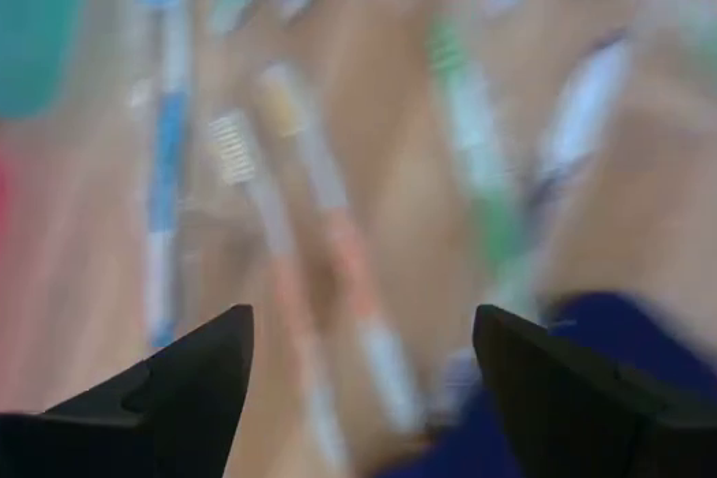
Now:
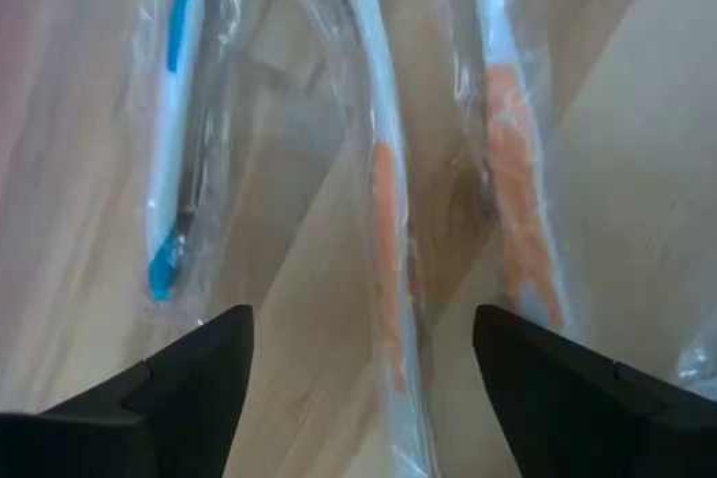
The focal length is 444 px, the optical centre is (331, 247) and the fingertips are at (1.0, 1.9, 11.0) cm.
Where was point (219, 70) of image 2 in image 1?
[187, 223]
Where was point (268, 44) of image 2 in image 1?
[214, 207]
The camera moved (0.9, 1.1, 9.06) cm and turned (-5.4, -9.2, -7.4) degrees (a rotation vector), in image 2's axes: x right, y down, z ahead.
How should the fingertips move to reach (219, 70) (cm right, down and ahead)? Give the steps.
Match in image 1: (187, 223)
Lens distortion: small
Corrected for the turn = (187, 223) rotated by (5.4, 9.2, 7.4) degrees = (268, 169)
Disparity in y = 169 − 70 = 99 px
Pixels from centre = 169 − 247 = -78 px
Depth = (focal length × move down − pixels from centre × move ahead) ÷ disparity = (444 × 1.1 − (-78) × 9.06) ÷ 99 = (488.4 − (-706.68)) ÷ 99 = 1195.08 ÷ 99 = 12.1 cm
Right of the camera = (x − centre x) × depth ÷ focal length = (219 − 331) × 12.1 ÷ 444 = -3.1 cm
Down from the camera = (y − centre y) × depth ÷ focal length = (70 − 247) × 12.1 ÷ 444 = -4.8 cm
From the fingertips = (right, down, depth) − fingertips = (-3.1, -4.8, 12.1) − (1.0, 1.9, 11.0) = (-4.1, -6.7, 1.1) cm
Between the fingers? no
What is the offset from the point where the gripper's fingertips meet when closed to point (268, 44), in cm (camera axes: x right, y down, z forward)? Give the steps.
Match in image 1: (214, 207)
Lens distortion: small
Corrected for the turn = (214, 207) rotated by (5.4, 9.2, 7.4) degrees = (295, 156)
Disparity in y = 156 − 44 = 112 px
Pixels from centre = 156 − 247 = -91 px
Depth = (focal length × move down − pixels from centre × move ahead) ÷ disparity = (444 × 1.1 − (-91) × 9.06) ÷ 112 = (488.4 − (-824.46)) ÷ 112 = 1312.86 ÷ 112 = 11.7 cm
Right of the camera = (x − centre x) × depth ÷ focal length = (268 − 331) × 11.7 ÷ 444 = -1.7 cm
Down from the camera = (y − centre y) × depth ÷ focal length = (44 − 247) × 11.7 ÷ 444 = -5.3 cm
From the fingertips = (right, down, depth) − fingertips = (-1.7, -5.3, 11.7) − (1.0, 1.9, 11.0) = (-2.7, -7.2, 0.7) cm
Between the fingers? no
